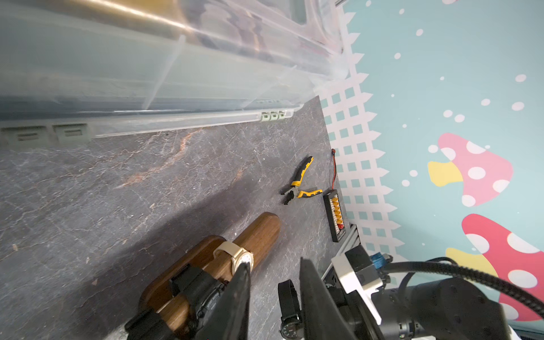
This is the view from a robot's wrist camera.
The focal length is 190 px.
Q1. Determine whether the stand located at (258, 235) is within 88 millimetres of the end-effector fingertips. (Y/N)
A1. N.

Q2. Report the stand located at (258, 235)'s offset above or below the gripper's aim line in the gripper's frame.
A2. Down: 120 millimetres.

